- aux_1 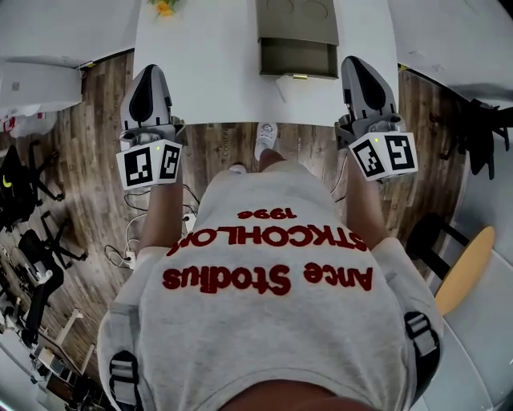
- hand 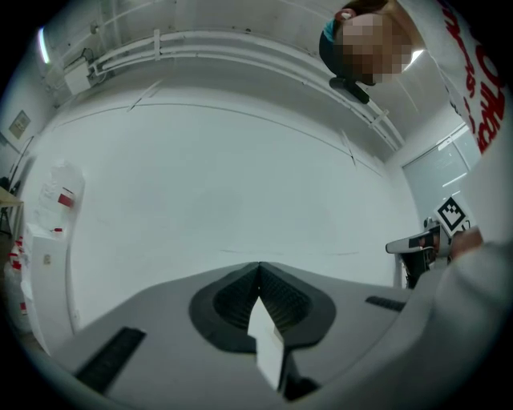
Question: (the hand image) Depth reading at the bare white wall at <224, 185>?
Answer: Roughly 60.5 cm.

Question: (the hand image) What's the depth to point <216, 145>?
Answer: Approximately 67.2 cm.

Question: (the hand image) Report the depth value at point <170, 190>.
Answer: 51.7 cm or so.

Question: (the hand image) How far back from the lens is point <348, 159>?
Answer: Estimated at 109.3 cm.

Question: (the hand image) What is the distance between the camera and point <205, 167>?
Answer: I'd estimate 60.6 cm.

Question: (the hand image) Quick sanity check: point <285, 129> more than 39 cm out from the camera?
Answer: Yes.

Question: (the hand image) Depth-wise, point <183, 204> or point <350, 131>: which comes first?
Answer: Point <183, 204> is closer.

